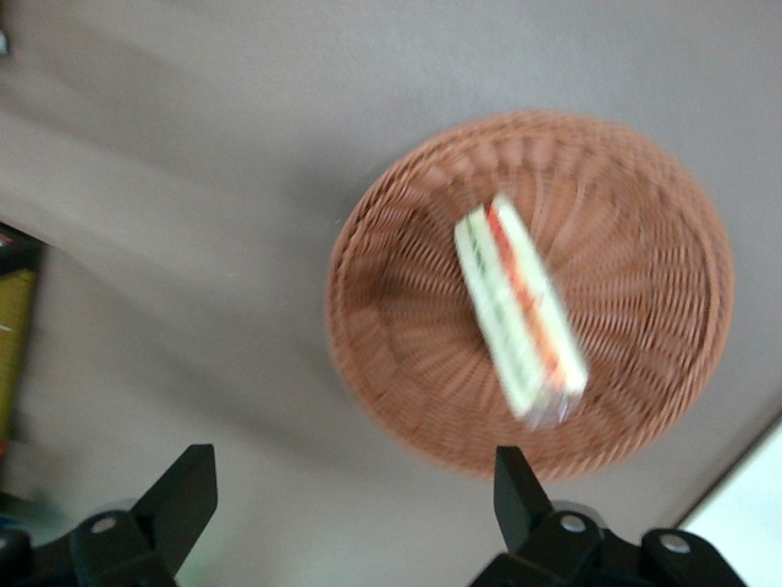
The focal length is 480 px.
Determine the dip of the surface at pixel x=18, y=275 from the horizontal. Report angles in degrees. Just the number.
86
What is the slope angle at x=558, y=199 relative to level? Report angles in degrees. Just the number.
2
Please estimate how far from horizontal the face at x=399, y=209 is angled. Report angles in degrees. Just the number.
62
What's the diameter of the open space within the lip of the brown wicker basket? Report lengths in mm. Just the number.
273
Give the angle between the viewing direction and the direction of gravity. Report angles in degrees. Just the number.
20
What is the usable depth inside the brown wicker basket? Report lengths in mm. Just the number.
47
